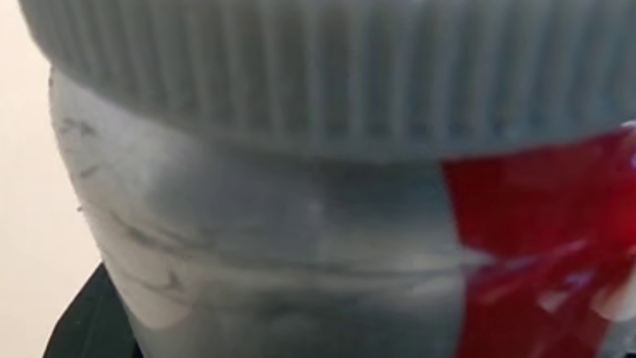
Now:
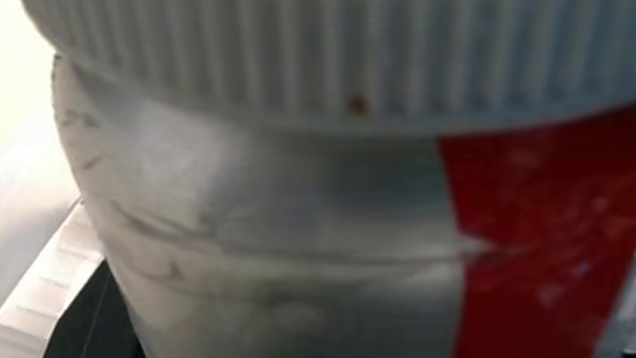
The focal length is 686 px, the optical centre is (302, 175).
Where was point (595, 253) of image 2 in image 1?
on the gripper
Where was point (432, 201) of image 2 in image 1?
moved
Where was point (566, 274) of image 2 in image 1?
on the gripper
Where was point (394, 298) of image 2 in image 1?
moved
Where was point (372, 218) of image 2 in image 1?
moved
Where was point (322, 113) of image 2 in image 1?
moved
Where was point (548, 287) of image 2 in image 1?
on the gripper
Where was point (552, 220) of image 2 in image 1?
on the gripper
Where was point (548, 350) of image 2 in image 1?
on the gripper
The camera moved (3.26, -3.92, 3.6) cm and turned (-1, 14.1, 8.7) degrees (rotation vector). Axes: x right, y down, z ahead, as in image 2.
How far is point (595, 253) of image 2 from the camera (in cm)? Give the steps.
In image 1: it moves with the camera, so can't triangulate
Depth by eye: about 5.7 cm
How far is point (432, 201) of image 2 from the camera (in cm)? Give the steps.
In image 1: it moved, so can't triangulate
Depth by eye: about 5.1 cm
